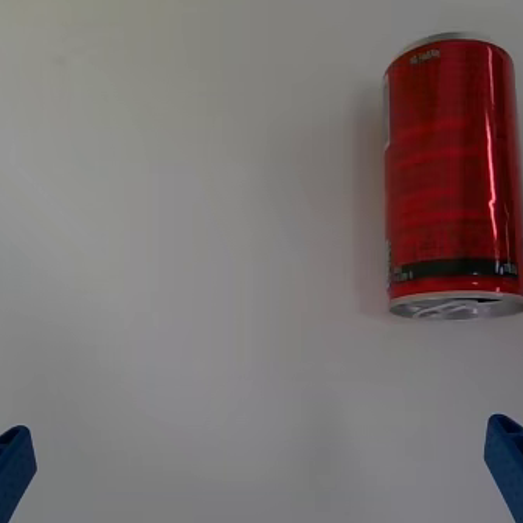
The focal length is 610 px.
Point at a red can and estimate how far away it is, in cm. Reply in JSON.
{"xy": [453, 194], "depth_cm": 21.8}
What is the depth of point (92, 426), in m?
0.254
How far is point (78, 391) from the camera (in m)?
0.259
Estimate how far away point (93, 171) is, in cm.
28.6
